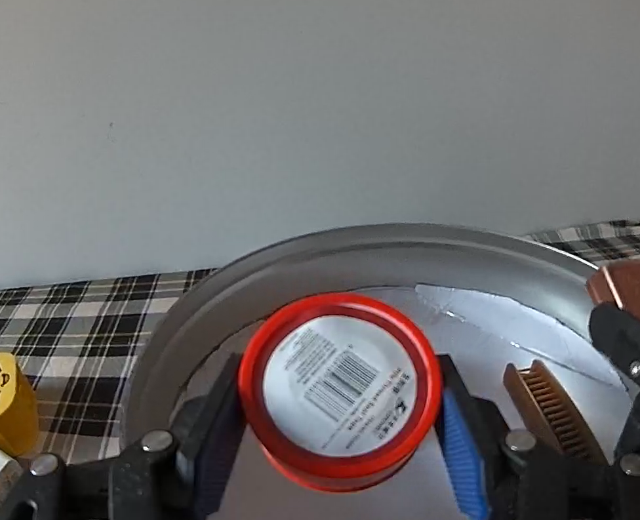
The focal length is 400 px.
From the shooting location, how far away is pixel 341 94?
0.303 metres

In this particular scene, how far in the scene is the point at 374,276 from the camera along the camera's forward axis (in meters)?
0.276

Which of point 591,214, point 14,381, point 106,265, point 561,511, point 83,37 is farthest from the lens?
point 591,214

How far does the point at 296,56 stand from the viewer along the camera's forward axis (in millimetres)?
283

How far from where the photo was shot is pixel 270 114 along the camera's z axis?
302 millimetres

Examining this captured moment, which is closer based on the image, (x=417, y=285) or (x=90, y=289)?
(x=417, y=285)

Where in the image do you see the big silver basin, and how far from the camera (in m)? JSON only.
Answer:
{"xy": [193, 300], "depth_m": 0.193}

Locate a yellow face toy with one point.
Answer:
(0, 400)

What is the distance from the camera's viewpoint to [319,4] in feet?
0.870

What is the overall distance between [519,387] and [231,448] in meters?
0.163

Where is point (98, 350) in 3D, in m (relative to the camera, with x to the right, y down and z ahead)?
(-0.157, 0.063, 0.248)

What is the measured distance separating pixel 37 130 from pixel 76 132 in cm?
4.1

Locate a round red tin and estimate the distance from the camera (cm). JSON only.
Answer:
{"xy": [340, 388], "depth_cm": 9.9}

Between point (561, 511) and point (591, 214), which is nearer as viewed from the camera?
point (561, 511)

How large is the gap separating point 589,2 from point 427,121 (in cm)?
23.6

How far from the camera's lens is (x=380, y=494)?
0.504ft

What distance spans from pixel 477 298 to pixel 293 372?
0.204m

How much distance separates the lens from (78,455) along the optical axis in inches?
6.69

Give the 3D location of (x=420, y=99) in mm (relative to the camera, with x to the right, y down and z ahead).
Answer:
(84, -137, 314)

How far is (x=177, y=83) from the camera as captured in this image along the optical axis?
0.277m
